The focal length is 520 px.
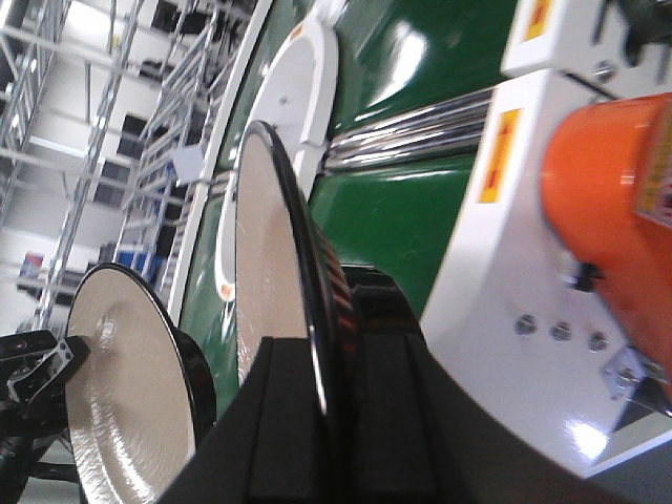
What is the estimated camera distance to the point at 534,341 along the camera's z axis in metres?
0.465

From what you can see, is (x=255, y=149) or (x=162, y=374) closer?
(x=255, y=149)

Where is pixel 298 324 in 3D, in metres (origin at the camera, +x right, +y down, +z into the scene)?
(-0.014, 0.033, 0.195)

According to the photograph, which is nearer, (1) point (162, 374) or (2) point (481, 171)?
(1) point (162, 374)

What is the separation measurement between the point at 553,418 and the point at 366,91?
59.8cm

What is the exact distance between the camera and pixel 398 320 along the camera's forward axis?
0.146 meters

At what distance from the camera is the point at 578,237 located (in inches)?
16.97

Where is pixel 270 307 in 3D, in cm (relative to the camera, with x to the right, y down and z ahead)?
(-2.9, 3.1, 22.9)

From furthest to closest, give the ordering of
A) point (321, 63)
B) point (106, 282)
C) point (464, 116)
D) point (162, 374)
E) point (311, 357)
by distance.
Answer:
point (321, 63) > point (464, 116) > point (106, 282) > point (162, 374) > point (311, 357)

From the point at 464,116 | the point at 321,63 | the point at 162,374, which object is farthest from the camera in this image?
the point at 321,63

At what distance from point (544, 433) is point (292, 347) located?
17.58 inches

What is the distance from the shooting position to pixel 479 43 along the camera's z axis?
61.7 centimetres

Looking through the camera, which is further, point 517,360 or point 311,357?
point 517,360

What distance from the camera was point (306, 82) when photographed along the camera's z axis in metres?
1.382

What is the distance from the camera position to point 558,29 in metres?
0.466

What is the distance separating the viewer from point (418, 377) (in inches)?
3.87

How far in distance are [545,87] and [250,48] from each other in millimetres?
1562

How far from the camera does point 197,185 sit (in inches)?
73.57

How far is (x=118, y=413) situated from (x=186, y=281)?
1.506 meters

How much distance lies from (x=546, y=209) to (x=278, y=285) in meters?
0.314

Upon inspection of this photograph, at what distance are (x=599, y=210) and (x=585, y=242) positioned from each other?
40 millimetres

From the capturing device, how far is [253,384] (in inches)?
3.87

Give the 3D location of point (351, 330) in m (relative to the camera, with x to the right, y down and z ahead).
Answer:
(0.003, 0.020, 0.112)
